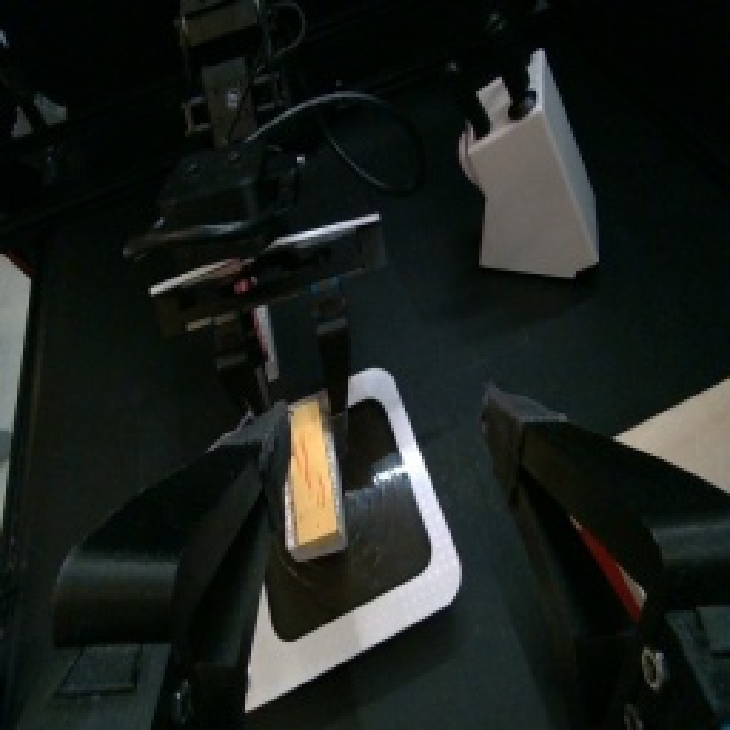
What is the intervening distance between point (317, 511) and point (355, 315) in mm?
190

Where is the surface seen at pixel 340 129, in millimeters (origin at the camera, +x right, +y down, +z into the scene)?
(-36, -238, 609)

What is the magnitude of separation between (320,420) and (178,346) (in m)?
0.224

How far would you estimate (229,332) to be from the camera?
306 mm

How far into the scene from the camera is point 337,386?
33.6cm

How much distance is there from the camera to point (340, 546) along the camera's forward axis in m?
0.313

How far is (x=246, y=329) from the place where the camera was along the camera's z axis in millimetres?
311

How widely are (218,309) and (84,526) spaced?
0.232m

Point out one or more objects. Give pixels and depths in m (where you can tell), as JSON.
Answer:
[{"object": "sushi", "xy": [306, 471], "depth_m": 0.318}, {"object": "stove", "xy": [349, 634]}]

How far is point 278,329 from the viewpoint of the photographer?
460mm

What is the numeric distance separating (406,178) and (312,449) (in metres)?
0.321

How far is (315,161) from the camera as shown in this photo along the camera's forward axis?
580mm

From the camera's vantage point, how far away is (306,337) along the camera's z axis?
0.453 m

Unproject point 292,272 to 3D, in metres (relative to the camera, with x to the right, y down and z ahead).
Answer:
(-0.047, -0.042, 0.281)

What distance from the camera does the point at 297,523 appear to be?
1.002 feet
